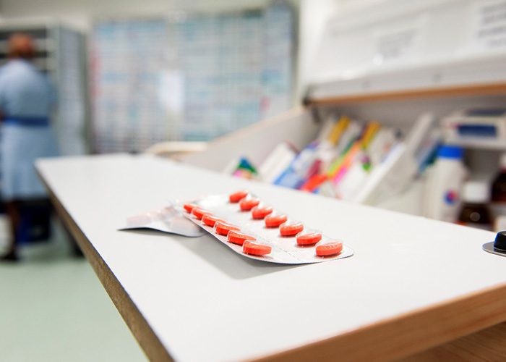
Q1. Between point (498, 210) and point (281, 261), which is nearer the lens? Return JSON.
A1. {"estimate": "point (281, 261)"}

Q2. Distance from the blister pack of tablets at (262, 230) to point (455, 302) in cm? Return JSON.
A2. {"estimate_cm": 10.4}

Q3. What is the distance between the camera and the blister pack of tablets at (262, 230) in cm? Return JSON.
A3. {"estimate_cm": 34.1}

